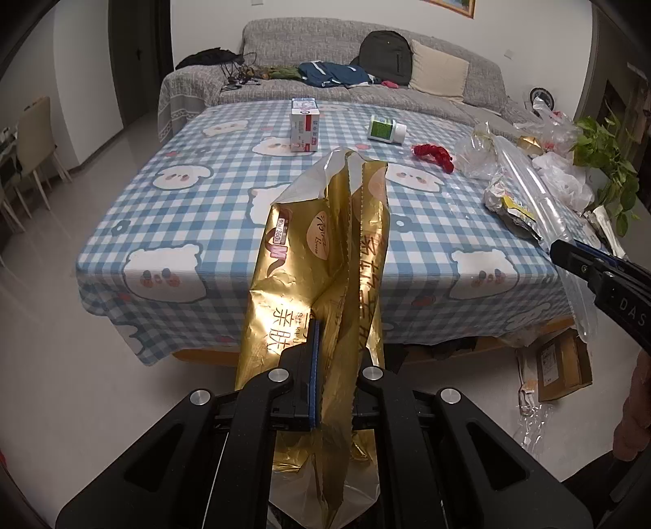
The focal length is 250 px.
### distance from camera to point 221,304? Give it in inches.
The camera is 9.3 in from point 221,304.

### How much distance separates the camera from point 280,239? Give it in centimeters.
The camera is 11.9 cm from point 280,239.

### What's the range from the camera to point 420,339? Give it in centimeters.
That's 34.1 cm.

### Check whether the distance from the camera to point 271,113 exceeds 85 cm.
no

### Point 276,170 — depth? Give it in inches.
Close to 12.6 in.

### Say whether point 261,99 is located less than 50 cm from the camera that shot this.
no

